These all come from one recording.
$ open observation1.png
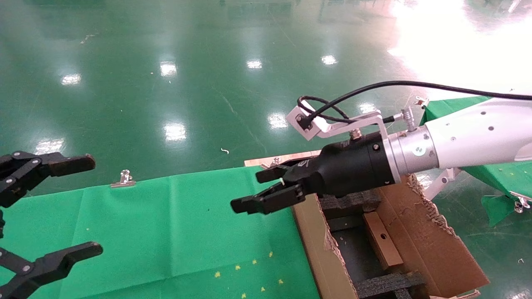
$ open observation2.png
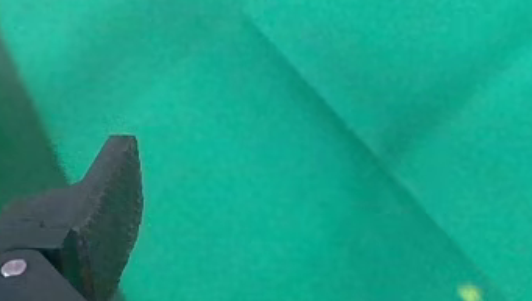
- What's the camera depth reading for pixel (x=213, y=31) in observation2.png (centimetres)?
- 72.0 centimeters
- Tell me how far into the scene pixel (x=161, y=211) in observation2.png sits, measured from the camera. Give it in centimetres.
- 66.9 centimeters
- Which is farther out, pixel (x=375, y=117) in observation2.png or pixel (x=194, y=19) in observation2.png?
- pixel (x=194, y=19) in observation2.png
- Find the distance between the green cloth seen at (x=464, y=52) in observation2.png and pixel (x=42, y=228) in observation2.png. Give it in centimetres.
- 50.9 centimeters
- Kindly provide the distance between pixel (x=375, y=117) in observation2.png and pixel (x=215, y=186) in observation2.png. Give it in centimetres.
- 16.4 centimeters
